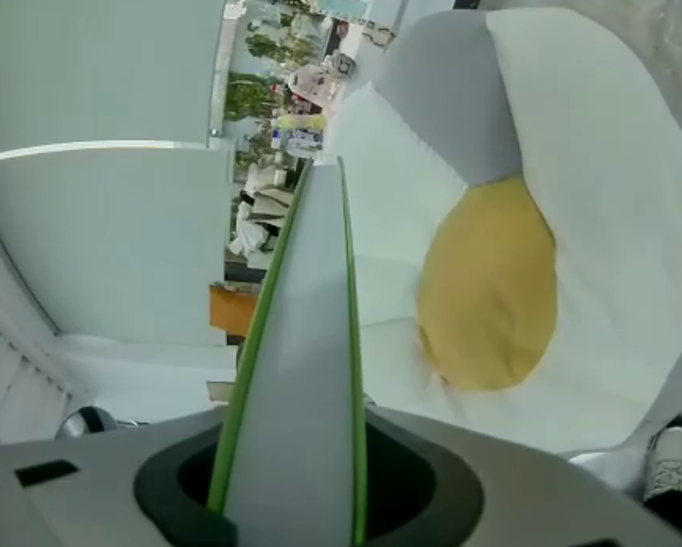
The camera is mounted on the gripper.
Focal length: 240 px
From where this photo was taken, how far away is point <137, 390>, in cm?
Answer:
192.6 centimetres from the camera.
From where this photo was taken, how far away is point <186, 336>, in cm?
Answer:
180.7 centimetres from the camera.
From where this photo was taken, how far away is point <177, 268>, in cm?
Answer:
132.3 centimetres from the camera.
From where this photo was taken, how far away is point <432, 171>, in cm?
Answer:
49.8 centimetres from the camera.
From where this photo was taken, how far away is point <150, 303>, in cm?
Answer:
144.6 centimetres from the camera.
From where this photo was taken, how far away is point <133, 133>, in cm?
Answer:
75.9 centimetres from the camera.
